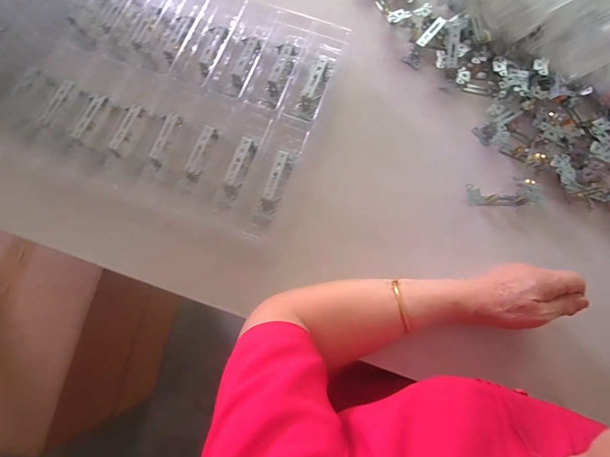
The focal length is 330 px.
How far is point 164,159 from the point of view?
434 mm

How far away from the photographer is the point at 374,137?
1.620ft

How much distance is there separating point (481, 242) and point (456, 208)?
0.06 metres

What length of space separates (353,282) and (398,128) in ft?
0.85

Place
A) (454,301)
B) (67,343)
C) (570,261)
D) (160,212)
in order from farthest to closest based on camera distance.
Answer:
(67,343) → (570,261) → (160,212) → (454,301)

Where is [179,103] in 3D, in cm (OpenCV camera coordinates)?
(-17.5, -17.4, 45.8)

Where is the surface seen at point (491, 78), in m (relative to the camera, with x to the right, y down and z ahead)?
(0.291, -0.234, 0.506)

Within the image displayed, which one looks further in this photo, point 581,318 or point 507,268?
point 581,318

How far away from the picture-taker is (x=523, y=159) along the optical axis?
0.48 meters

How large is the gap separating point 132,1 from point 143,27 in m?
0.06

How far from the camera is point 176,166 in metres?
0.44

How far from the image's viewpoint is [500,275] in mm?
379

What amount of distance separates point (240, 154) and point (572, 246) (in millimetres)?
491

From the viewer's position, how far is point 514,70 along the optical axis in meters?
0.47

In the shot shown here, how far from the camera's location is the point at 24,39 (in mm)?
475

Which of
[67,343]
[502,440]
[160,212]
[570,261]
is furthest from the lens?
[67,343]

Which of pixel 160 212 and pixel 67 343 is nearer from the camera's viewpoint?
pixel 160 212

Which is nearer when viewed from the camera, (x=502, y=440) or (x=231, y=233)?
(x=502, y=440)

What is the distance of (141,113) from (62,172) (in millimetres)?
129

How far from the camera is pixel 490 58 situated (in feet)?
1.60

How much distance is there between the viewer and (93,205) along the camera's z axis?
0.43 m

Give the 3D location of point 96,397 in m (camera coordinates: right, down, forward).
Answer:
(-0.486, 0.394, 0.779)

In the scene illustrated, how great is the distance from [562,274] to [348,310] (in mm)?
238
